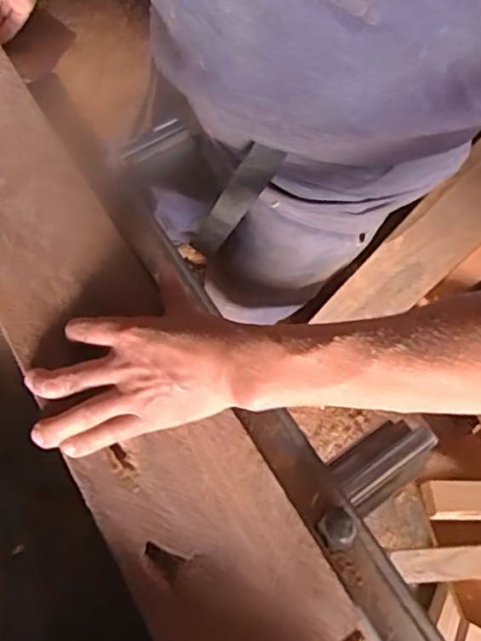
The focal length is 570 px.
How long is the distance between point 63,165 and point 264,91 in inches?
11.27

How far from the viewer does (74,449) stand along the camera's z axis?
1.450 ft

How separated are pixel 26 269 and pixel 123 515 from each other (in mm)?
215

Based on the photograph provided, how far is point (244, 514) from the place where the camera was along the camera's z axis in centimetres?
46.1

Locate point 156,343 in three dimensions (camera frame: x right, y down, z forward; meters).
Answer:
(-0.065, 0.014, 0.429)

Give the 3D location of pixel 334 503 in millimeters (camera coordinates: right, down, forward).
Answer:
(72, 142, 512)

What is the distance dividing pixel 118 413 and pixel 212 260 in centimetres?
32.9

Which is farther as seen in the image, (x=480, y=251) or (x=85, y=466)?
(x=480, y=251)

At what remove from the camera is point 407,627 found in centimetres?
49.7

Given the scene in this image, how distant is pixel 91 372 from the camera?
442mm

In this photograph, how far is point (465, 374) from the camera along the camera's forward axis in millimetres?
334

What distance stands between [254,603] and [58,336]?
0.797ft

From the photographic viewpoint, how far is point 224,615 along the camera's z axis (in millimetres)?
434

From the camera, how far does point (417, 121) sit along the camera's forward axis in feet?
0.913

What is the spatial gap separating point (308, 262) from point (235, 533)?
0.294 m

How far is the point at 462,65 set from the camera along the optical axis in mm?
235

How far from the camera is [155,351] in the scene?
0.431m

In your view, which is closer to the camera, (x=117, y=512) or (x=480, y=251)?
(x=117, y=512)

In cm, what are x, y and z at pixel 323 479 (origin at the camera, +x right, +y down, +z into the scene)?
(6.4, 12.6, 51.7)

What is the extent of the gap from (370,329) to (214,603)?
0.224 meters
